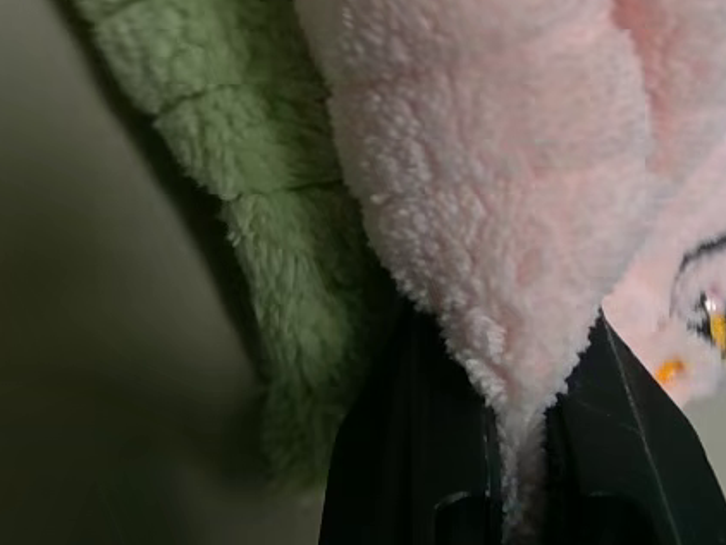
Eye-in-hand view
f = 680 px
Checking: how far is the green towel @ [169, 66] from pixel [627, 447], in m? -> 0.061
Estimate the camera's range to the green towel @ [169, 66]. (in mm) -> 75
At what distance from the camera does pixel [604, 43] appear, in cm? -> 5.8
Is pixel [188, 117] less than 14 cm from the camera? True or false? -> True
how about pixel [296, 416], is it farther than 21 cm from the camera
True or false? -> False
